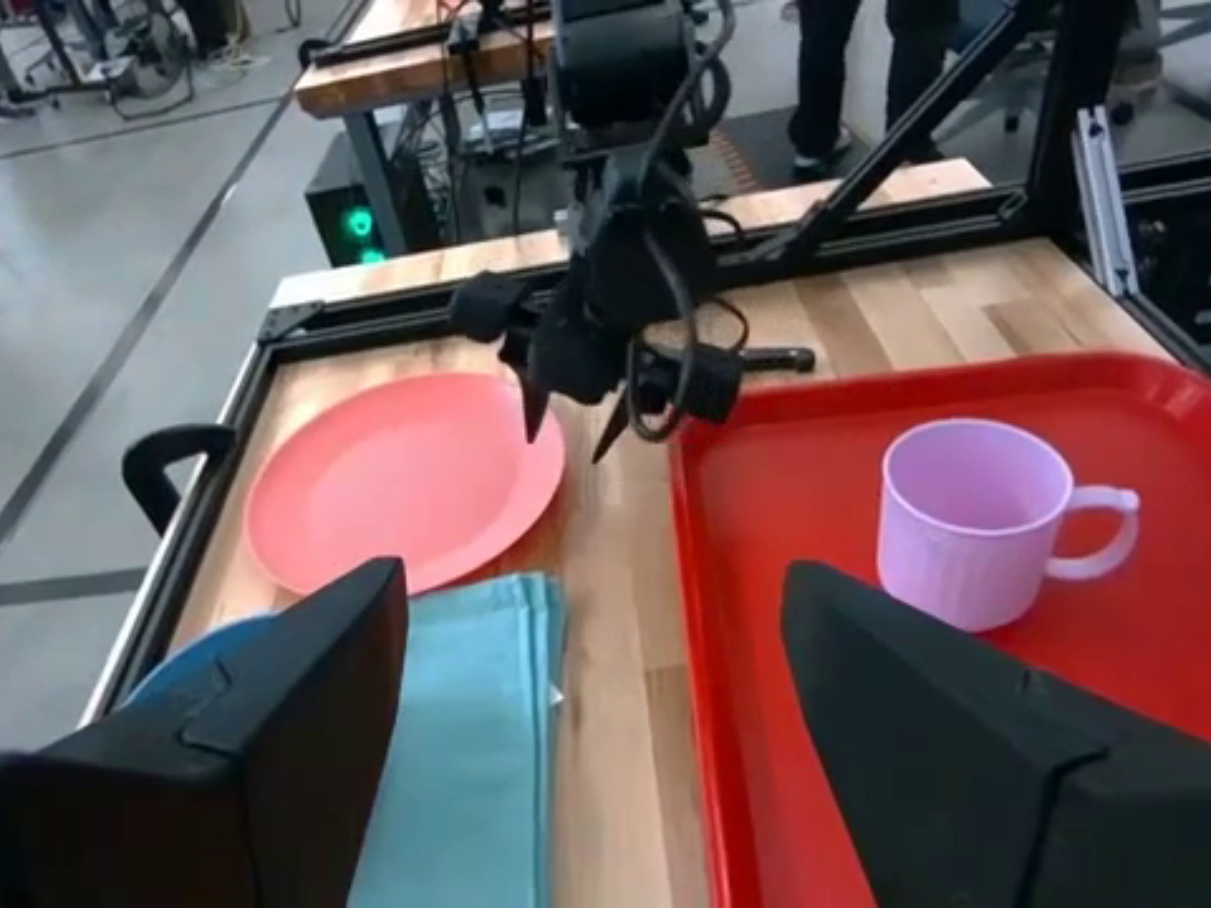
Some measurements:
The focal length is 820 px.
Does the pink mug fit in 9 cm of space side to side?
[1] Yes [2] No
[2]
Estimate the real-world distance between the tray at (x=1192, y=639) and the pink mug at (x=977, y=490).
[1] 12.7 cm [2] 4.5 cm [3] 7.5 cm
[1]
